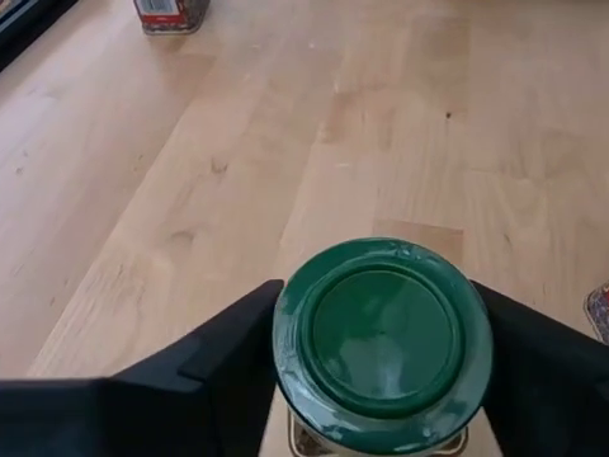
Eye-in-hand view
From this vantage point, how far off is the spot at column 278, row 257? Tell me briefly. 21.5 cm, roughly.
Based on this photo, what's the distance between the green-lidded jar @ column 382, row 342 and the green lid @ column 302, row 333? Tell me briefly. approx 1.6 cm
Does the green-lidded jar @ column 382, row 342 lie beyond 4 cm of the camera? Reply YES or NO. YES
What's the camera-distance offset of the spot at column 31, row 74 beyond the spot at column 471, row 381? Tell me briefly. Approximately 24.8 cm.
